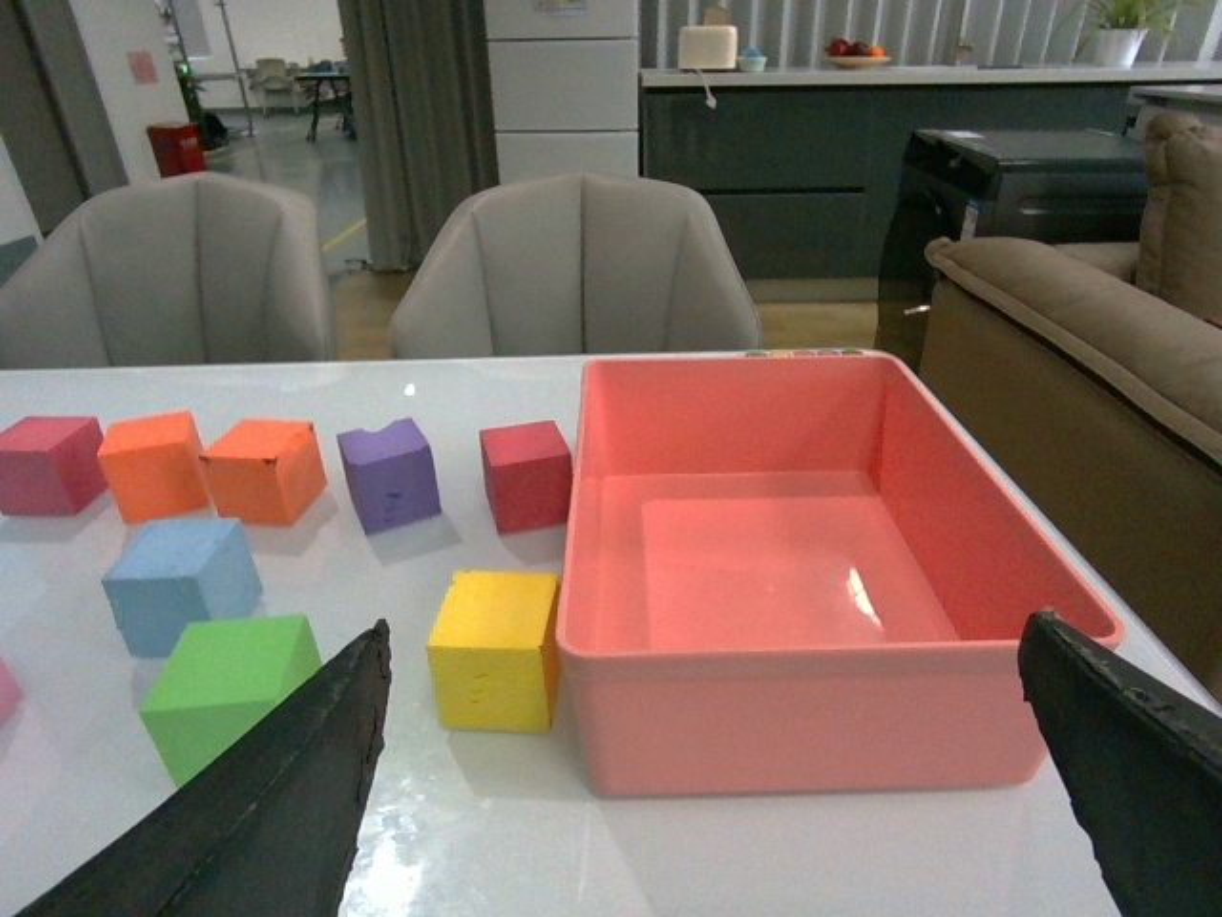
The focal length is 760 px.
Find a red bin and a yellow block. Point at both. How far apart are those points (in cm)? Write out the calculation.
Red bin: pixel (802, 725), depth ~ 34.4 cm
Yellow block: pixel (497, 648), depth ~ 38.0 cm
Gap in the image plane ~ 14.6 cm
Depth gap = 38.0 - 34.4 = 3.6 cm
Total distance = sqrt(gap in the image plane**2 + depth gap**2) = sqrt(14.6**2 + 3.6**2) = 15.0 cm
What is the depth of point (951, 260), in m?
1.619
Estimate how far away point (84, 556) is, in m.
0.563
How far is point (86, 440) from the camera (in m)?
0.612
